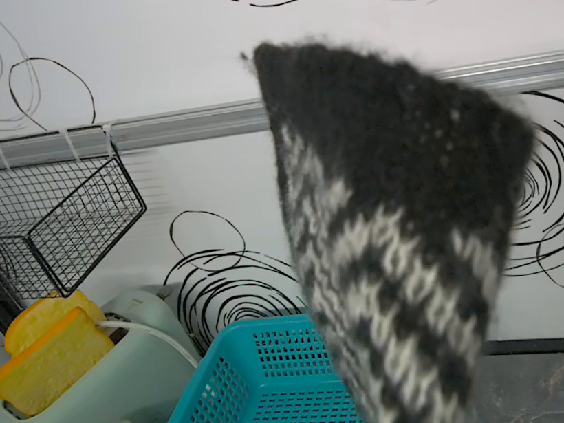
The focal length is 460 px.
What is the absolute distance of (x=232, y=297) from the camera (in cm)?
87.7

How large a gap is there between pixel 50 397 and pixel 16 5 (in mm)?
463

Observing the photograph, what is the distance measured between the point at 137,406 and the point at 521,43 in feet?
2.285

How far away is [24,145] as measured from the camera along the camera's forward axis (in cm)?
75.5

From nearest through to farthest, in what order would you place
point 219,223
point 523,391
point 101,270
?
point 523,391 → point 219,223 → point 101,270

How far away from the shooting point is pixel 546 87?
45.5 centimetres

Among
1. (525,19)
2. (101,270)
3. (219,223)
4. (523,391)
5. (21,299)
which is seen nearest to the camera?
(525,19)

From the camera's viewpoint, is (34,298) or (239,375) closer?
(239,375)

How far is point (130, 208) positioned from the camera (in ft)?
2.458

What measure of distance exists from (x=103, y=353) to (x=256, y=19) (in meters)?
0.477

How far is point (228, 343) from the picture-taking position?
2.597ft

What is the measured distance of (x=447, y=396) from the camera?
0.068 metres

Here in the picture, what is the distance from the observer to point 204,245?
32.76 inches

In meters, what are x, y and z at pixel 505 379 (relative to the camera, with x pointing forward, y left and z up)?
(0.642, -0.323, -0.230)

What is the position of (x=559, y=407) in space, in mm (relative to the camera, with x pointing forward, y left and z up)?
(580, -370, -251)

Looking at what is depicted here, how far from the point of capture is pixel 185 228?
0.827 meters

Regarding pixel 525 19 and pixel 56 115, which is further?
pixel 56 115

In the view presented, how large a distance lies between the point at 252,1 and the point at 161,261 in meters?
0.473

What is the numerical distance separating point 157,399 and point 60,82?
1.441 ft

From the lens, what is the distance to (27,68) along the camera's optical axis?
0.733 m

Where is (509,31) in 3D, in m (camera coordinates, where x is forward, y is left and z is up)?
(0.455, -0.250, 0.186)

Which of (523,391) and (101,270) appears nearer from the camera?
(523,391)

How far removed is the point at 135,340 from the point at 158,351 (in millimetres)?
35
